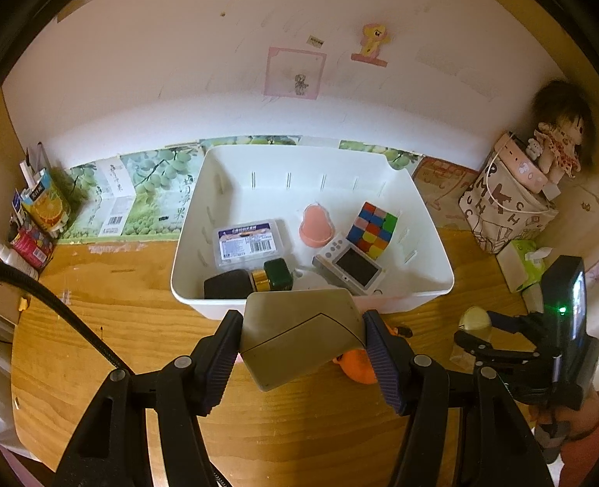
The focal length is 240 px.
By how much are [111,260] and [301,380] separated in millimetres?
329

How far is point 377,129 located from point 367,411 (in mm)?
383

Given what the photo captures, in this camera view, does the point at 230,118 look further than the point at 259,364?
Yes

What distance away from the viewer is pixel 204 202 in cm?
30.1

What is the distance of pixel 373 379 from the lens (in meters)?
0.212

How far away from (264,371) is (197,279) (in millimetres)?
203

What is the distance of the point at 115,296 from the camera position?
25.9cm

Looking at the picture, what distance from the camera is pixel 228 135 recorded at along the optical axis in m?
0.309

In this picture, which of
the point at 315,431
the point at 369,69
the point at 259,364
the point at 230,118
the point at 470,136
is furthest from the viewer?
the point at 470,136

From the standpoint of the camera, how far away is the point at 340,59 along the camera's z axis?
0.228 meters

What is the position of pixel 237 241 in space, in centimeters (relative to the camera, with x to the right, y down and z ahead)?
(-7.7, -0.3, 29.0)

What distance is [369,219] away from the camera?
12.17 inches

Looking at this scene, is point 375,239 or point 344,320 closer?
point 344,320

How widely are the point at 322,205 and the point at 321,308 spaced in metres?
0.301

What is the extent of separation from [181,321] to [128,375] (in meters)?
0.223

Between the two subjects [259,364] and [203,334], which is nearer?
[259,364]

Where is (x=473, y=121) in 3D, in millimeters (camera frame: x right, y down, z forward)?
(297, -214, 286)

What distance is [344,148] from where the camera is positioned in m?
0.344

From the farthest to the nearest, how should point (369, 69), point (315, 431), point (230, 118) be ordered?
point (230, 118)
point (369, 69)
point (315, 431)

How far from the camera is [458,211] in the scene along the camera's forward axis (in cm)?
43.4

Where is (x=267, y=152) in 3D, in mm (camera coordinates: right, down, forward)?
(-48, -137, 337)

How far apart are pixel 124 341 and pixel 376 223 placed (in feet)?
1.219

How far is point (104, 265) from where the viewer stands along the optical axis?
0.922 feet
